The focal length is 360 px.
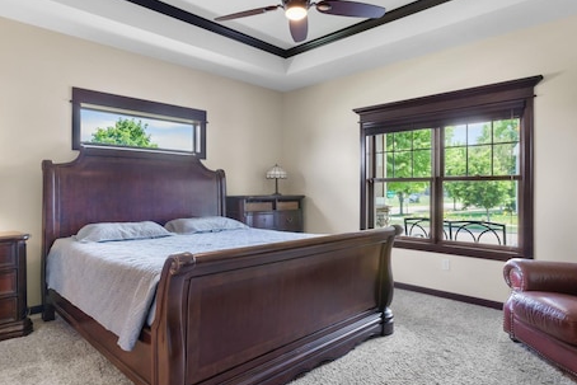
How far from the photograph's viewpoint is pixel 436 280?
4343mm

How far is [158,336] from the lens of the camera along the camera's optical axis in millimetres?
1694

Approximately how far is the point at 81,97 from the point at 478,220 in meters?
4.50

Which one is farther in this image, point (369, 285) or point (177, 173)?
point (177, 173)

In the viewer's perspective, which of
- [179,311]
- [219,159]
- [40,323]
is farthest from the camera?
[219,159]

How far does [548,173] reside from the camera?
12.0 feet

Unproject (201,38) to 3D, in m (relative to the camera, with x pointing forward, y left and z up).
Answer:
(4.01, 0.99, 1.73)

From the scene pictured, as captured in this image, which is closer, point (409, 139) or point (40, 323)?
point (40, 323)

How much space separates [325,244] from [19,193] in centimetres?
293

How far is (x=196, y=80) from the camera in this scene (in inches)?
185

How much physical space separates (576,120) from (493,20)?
117 cm

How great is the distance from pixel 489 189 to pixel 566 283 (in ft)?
4.59

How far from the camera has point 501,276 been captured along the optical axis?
390 cm

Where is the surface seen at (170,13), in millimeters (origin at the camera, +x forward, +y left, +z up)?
(3701, 1238, 1879)

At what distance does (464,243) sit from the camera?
4.24 metres

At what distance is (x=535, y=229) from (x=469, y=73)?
173 centimetres

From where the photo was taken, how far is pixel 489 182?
4125mm

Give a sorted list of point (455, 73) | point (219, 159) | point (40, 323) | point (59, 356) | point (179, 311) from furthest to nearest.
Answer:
point (219, 159) → point (455, 73) → point (40, 323) → point (59, 356) → point (179, 311)

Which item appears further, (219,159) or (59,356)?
(219,159)

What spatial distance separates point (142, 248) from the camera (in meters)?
2.87

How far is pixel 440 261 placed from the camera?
4322 millimetres

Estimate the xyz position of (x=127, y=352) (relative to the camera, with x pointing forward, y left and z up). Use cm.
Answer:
(202, 91, -90)

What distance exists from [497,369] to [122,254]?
268 centimetres
